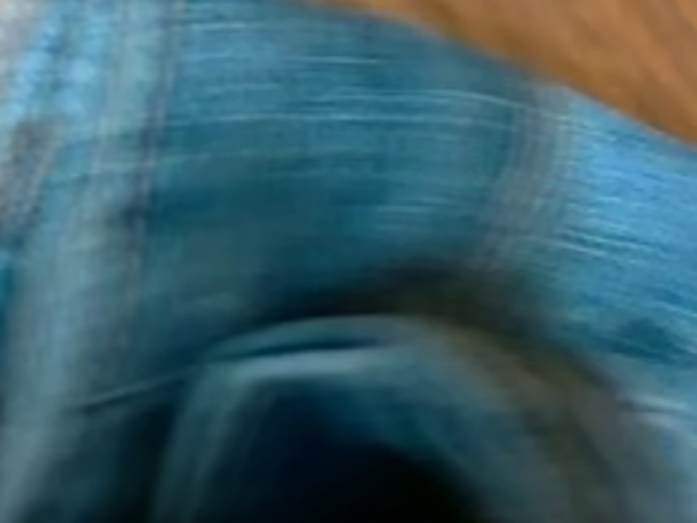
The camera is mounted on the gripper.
- how far away is pixel 154,375 from the camera in this shot
Give it in centimeters. Leave out the unit.
= 8.3
- What's the straight distance from pixel 674,390 over to pixel 348,452? Give it in centimeters. Leave out the unit.
= 3.5
- Pixel 91,354 vs pixel 662,449: is the first one farther from the camera? Answer yes or no.
= No.
- Camera-to-pixel 507,282 range? Give it in centimeters. Leave out the unit.
= 9.3
